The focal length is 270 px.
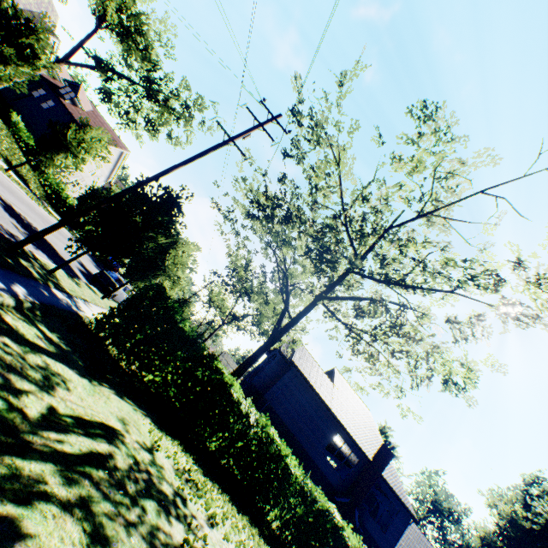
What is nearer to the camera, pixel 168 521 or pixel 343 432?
pixel 168 521

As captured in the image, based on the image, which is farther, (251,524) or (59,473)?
(251,524)

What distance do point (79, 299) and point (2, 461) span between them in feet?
36.0

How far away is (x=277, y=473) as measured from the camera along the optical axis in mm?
11008

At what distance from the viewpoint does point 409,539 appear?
79.7ft

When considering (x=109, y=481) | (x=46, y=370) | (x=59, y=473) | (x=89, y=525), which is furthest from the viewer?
(x=46, y=370)

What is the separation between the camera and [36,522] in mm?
2920

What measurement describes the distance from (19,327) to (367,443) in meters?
25.3

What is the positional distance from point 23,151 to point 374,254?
130 ft

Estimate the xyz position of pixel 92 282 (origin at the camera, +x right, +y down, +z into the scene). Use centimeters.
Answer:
(-1307, 65, 1978)

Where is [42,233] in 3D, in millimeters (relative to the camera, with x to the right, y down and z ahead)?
(-7687, -1350, 9094)

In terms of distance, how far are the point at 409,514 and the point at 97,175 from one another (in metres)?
56.3

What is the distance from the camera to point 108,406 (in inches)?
275

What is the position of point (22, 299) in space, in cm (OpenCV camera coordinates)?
(-677, 68, 738)

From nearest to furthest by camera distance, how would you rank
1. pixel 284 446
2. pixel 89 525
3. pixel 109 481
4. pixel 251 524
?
pixel 89 525 → pixel 109 481 → pixel 251 524 → pixel 284 446

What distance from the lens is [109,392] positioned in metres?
7.84

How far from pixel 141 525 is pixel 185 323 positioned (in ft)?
25.8

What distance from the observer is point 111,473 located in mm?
4656

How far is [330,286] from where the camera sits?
1293 cm

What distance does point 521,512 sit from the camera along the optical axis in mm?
41625

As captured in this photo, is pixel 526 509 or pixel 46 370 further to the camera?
pixel 526 509

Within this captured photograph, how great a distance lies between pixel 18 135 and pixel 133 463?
4132 cm

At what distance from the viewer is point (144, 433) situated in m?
7.16
